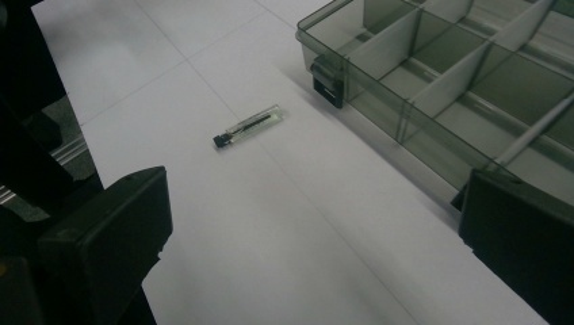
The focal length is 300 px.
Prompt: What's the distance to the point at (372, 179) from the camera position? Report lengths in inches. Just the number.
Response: 7.1

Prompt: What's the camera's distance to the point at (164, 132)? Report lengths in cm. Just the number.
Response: 22.9

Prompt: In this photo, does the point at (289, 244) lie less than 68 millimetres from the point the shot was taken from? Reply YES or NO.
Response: NO

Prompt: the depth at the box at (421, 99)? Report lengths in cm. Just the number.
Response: 15.7

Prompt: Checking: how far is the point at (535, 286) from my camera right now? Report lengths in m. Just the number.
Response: 0.069

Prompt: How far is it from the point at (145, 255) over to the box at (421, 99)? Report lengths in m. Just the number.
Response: 0.147

